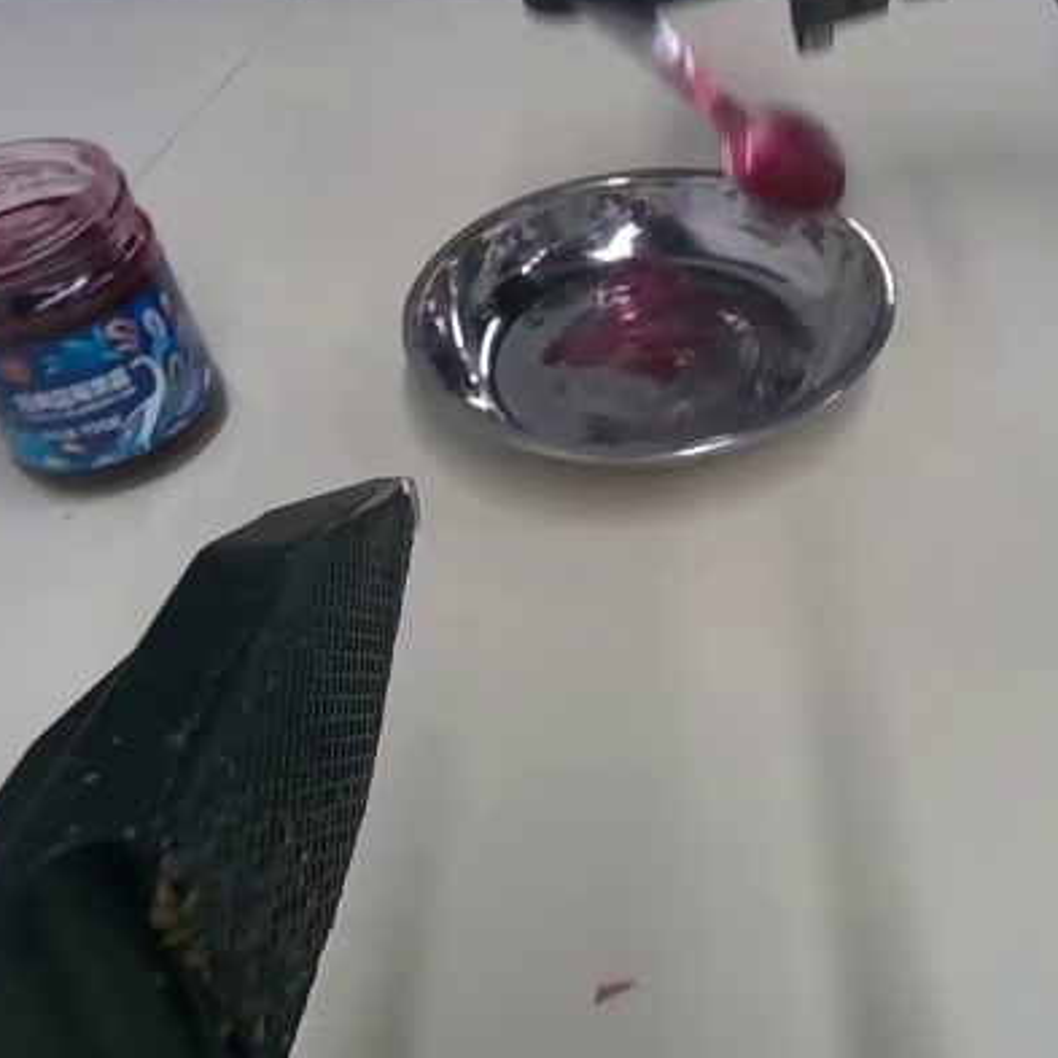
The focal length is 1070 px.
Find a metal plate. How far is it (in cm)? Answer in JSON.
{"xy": [625, 319], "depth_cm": 32.5}
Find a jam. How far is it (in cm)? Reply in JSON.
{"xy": [33, 262], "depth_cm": 24.7}
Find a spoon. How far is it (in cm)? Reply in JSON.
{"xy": [782, 154], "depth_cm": 25.7}
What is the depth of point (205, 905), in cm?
6.0
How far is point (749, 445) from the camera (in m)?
0.26
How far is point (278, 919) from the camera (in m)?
0.07
